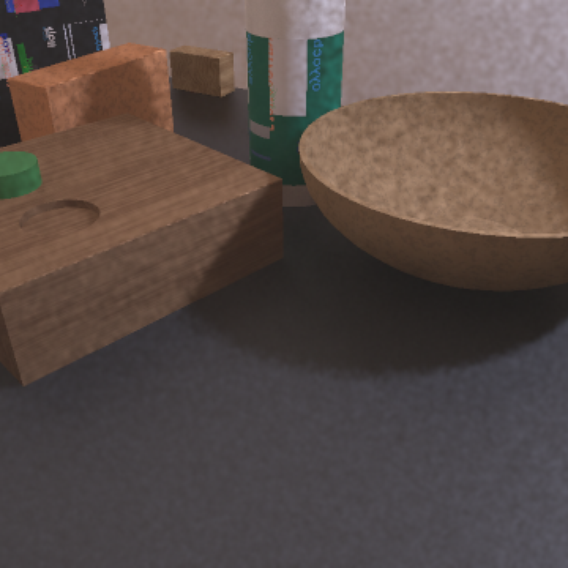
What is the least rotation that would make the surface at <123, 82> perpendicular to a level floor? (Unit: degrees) about 0 deg
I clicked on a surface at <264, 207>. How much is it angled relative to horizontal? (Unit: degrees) about 90 deg
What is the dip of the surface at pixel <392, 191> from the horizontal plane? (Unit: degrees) about 34 deg
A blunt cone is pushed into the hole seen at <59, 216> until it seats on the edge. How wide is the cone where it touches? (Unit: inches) about 1.5 inches
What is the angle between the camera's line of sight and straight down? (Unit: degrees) about 57 deg
